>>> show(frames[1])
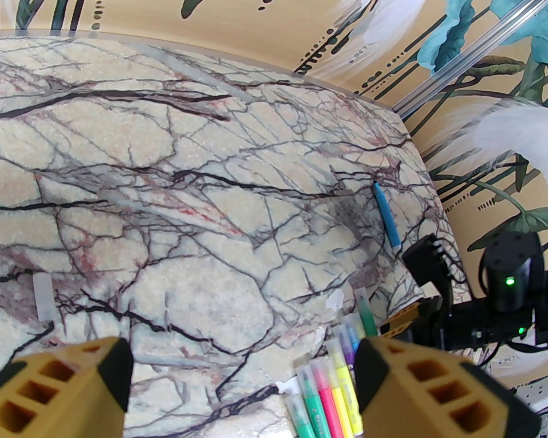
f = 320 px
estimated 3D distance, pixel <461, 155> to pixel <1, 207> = 91.4 centimetres
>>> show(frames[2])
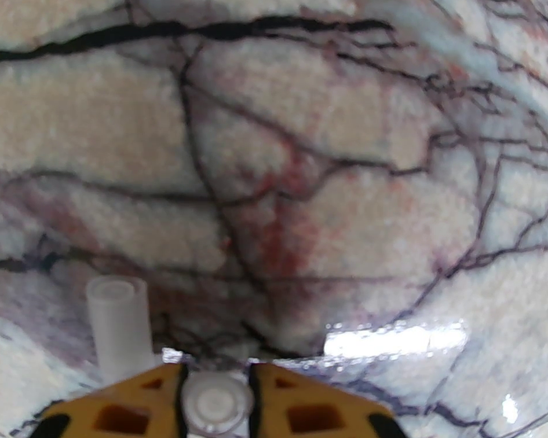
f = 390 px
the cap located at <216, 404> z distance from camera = 7.3 centimetres
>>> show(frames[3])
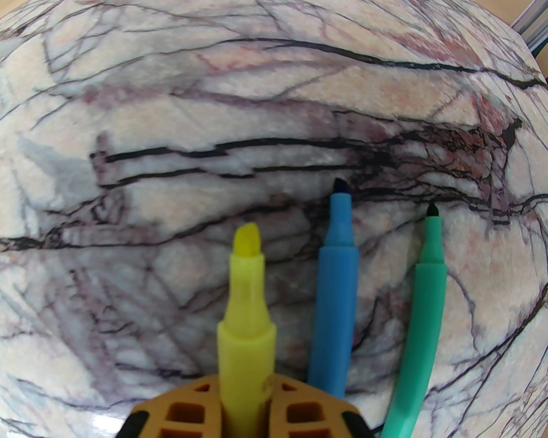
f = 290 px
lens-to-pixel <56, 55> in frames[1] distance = 25.4 centimetres
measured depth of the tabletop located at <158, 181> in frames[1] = 28.3 centimetres
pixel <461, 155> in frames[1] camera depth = 71.3 centimetres
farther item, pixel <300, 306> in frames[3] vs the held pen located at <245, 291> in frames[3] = pixel <300, 306> in frames[3]
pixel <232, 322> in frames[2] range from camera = 9.9 centimetres
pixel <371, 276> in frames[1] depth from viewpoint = 42.0 centimetres
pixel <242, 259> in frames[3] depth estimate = 7.1 centimetres
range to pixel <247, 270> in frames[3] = 7.0 centimetres
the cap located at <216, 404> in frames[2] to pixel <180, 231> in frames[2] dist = 4.2 centimetres
